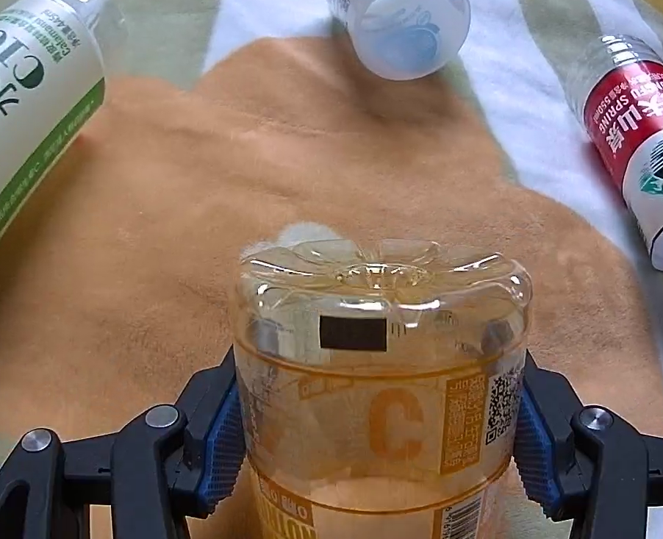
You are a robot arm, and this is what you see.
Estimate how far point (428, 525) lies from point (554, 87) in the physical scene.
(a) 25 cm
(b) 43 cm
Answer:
(a)
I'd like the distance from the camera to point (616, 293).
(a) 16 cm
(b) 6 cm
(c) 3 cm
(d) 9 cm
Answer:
(a)
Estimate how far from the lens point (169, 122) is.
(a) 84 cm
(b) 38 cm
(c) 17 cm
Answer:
(c)
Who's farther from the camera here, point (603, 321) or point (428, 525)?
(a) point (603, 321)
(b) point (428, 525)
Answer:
(a)
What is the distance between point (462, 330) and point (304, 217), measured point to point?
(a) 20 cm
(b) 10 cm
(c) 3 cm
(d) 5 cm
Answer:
(b)
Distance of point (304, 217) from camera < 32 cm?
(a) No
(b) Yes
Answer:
(b)
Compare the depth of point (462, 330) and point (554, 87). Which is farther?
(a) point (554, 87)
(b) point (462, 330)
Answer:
(a)
